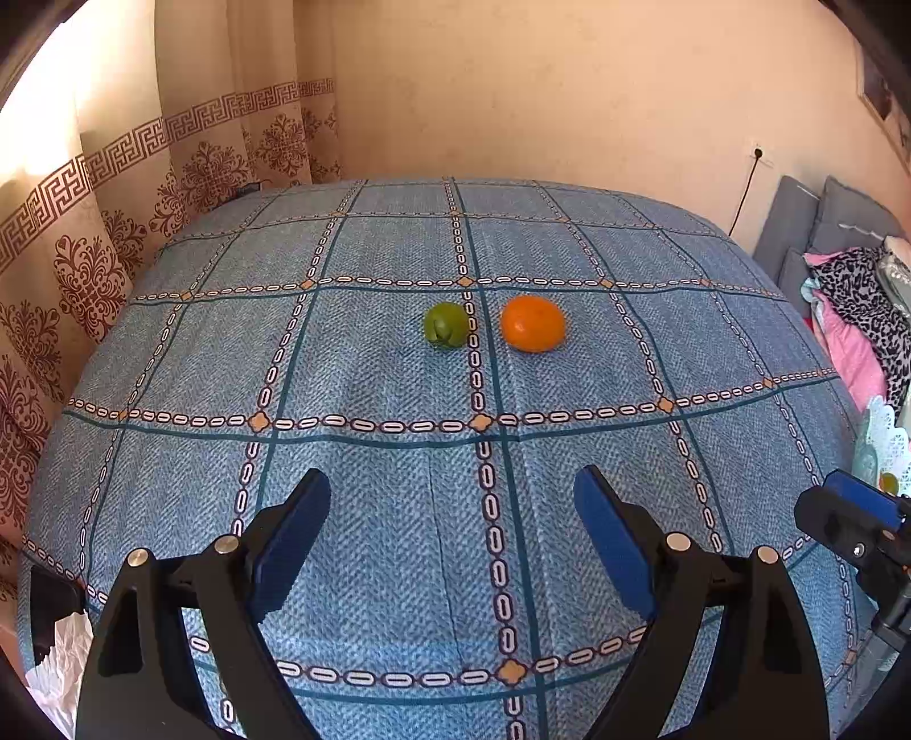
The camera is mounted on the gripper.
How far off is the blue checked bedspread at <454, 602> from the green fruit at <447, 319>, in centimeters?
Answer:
15.5
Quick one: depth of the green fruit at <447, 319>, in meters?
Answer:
0.210
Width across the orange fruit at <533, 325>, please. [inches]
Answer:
1.6
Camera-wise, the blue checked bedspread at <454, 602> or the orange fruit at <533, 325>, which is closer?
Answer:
blue checked bedspread
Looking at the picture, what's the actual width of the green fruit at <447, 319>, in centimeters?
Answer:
2.7
